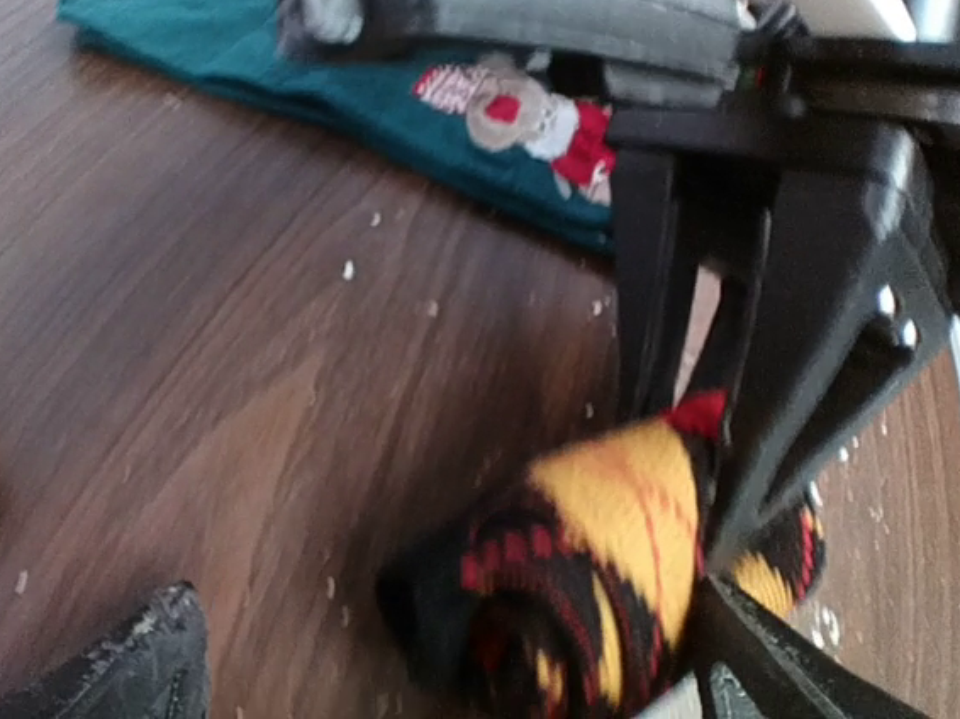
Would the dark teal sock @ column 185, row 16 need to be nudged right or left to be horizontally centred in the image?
right
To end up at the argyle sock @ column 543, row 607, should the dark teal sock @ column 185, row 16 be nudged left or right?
right
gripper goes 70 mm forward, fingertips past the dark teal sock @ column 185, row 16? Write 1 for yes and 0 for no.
0
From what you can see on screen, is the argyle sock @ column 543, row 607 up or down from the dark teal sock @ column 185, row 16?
down
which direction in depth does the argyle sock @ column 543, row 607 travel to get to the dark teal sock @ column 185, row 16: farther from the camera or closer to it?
farther
